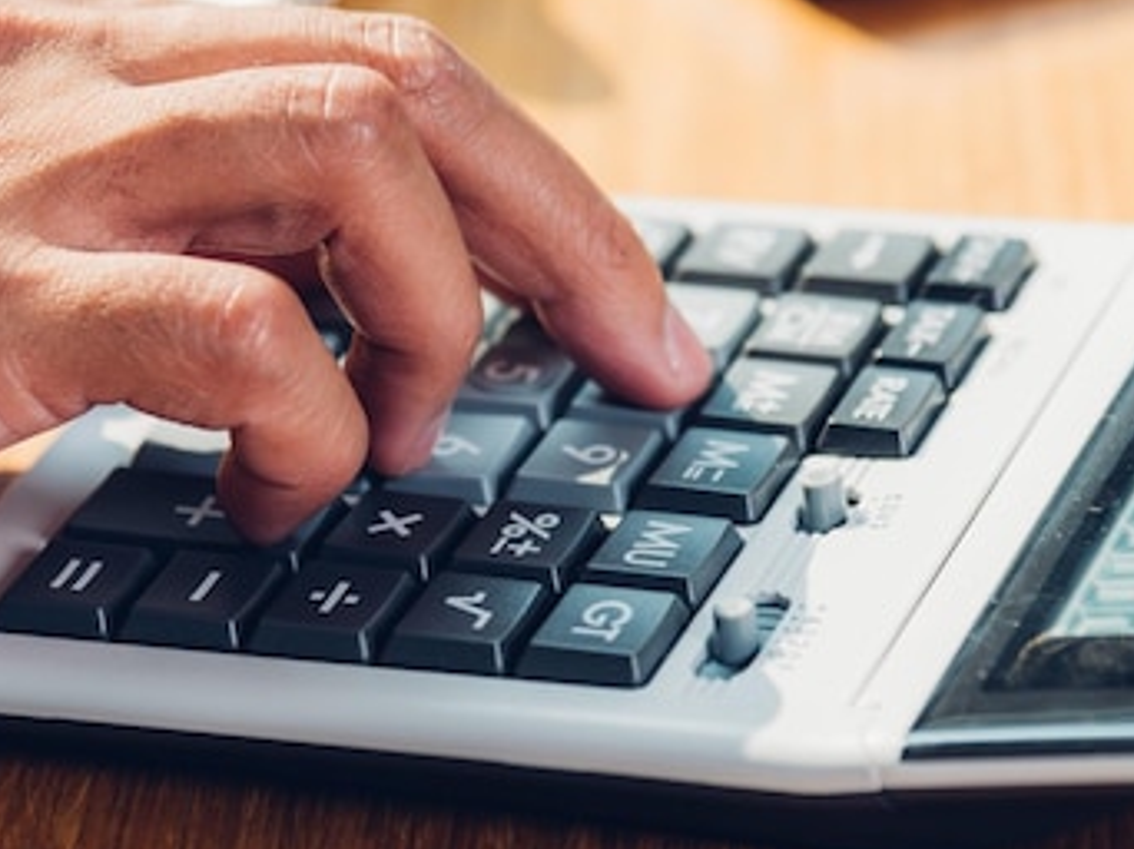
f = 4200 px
The black calculator key @ (605, 638) is how far from the camera?

around 524 mm

